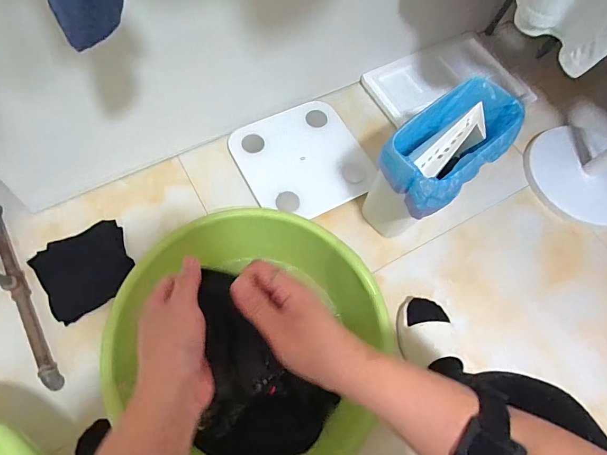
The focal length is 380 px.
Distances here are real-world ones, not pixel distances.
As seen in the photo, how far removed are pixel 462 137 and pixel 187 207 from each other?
59.3 centimetres

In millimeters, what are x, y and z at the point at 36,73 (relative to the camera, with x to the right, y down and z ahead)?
(-500, -288, 690)

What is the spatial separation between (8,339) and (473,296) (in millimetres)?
951

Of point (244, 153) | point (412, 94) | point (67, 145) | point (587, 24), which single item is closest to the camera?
point (587, 24)

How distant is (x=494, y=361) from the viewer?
780 millimetres

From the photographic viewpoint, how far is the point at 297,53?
982mm

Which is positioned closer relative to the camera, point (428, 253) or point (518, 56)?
point (428, 253)

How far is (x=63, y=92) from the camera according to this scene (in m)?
0.727

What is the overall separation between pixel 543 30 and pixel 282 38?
22.17 inches

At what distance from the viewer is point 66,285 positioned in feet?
2.426

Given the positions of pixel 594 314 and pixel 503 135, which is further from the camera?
pixel 594 314

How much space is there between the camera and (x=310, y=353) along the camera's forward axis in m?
0.293

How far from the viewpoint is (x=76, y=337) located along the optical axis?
725mm

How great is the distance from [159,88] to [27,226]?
1.375 feet

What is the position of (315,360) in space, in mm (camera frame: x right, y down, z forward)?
(9, 103, 292)

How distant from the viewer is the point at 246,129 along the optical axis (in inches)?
37.01

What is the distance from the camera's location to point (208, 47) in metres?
0.872

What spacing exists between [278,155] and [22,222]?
591 mm

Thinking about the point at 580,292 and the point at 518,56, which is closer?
the point at 580,292

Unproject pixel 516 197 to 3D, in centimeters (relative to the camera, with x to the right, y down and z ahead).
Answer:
(52.8, -7.6, 96.2)

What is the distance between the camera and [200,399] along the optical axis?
0.900 ft

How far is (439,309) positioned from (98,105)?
2.702ft

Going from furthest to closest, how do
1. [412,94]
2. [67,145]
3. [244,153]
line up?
[412,94]
[244,153]
[67,145]
